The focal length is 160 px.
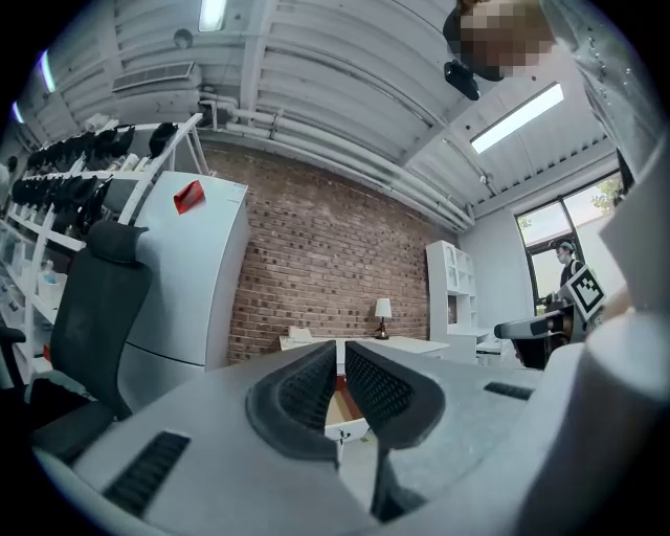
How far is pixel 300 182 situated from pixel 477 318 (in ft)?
10.312

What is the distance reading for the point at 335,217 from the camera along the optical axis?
1581 millimetres

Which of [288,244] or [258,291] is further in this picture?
[288,244]

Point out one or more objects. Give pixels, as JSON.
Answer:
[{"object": "drawer", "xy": [338, 407]}]

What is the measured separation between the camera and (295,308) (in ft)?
4.021

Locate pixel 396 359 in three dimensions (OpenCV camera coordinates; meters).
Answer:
(0.028, 0.045, 0.066)

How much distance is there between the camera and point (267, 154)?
1.419m

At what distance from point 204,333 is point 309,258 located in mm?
985

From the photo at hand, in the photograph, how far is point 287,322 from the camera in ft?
3.850

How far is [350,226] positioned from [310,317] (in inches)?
38.83

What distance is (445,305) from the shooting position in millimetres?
1609

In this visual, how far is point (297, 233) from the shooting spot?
1.372m

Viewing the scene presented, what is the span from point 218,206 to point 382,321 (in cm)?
147.4

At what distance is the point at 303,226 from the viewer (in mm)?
1410

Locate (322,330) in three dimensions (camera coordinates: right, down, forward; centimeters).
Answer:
(-11.6, 54.2, 127.3)

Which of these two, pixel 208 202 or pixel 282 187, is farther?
pixel 282 187

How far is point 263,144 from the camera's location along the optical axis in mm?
1387

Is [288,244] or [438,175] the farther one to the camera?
[438,175]
